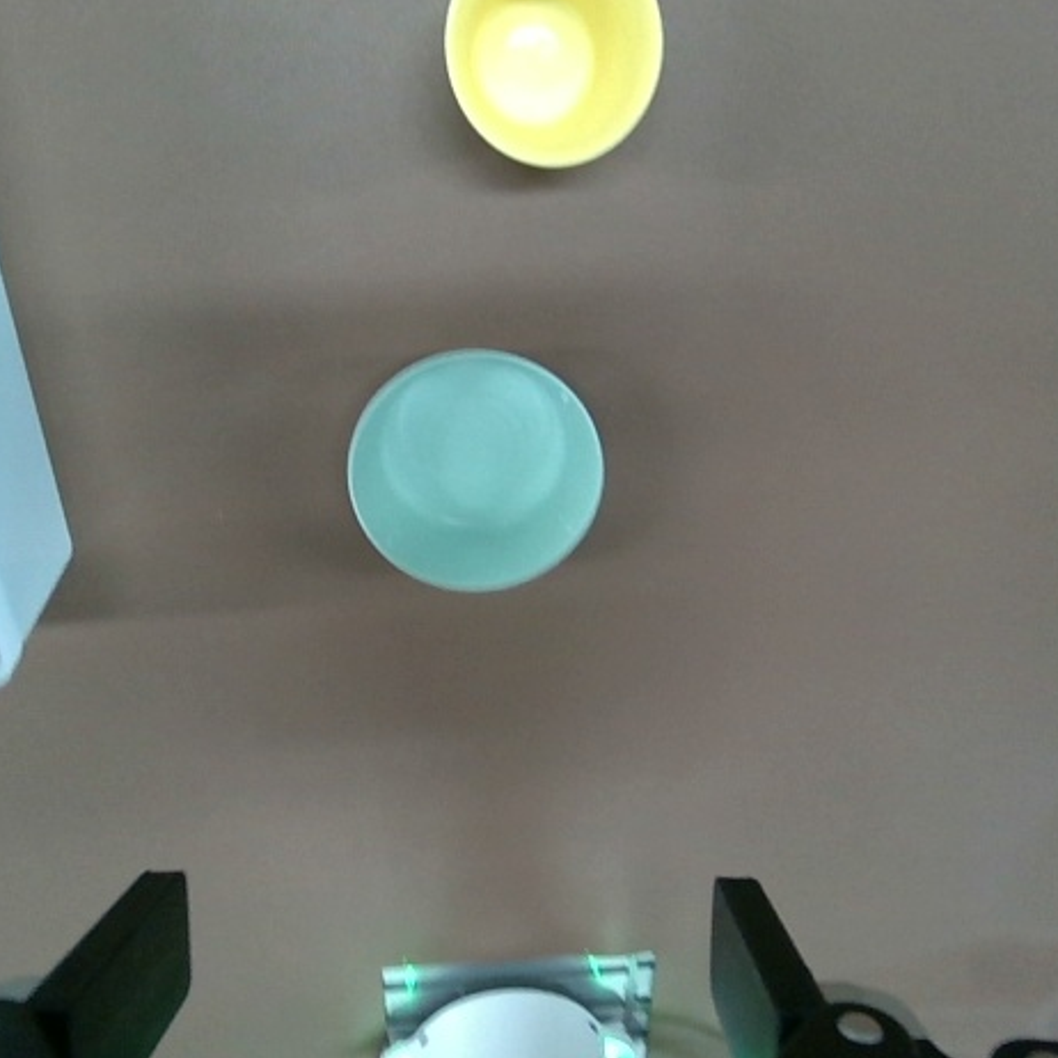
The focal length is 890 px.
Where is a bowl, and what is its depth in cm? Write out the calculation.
Pixel: (553, 74)
Endpoints: (452, 81), (658, 81)
Span in the image = 658 − 452 = 206 px
Physical span ≈ 8.2 cm
Distance from the camera = focal length × physical span / span in the image = 890 × 8.2 / 206 = 35.4 cm
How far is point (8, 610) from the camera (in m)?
0.397
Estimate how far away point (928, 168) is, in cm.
42.2
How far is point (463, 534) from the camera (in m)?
0.487
